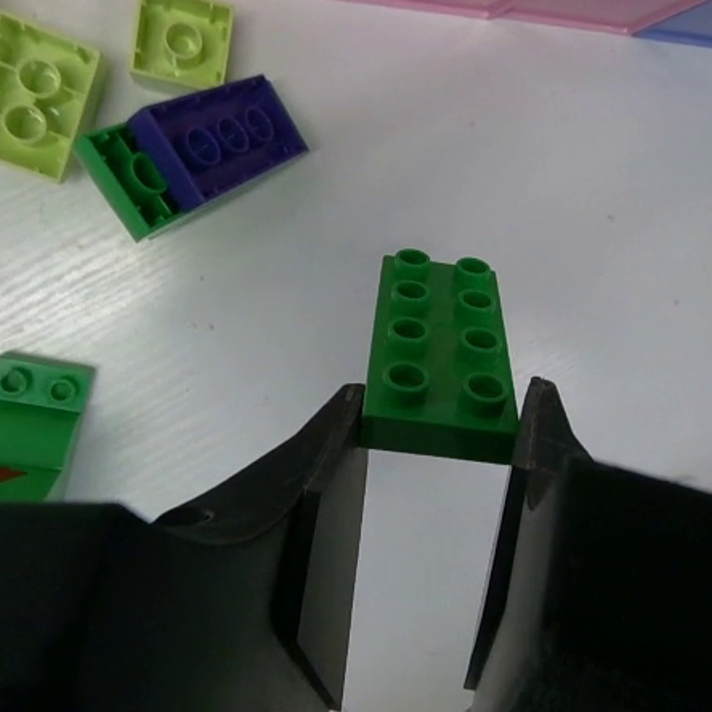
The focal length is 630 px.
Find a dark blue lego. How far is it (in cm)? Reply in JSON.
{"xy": [217, 138], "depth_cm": 20.3}
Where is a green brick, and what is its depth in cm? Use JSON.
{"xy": [185, 29], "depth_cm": 22.3}
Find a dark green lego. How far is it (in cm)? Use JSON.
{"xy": [20, 440], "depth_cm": 21.8}
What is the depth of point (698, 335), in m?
0.35
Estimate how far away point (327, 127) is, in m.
0.26
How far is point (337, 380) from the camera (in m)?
0.28
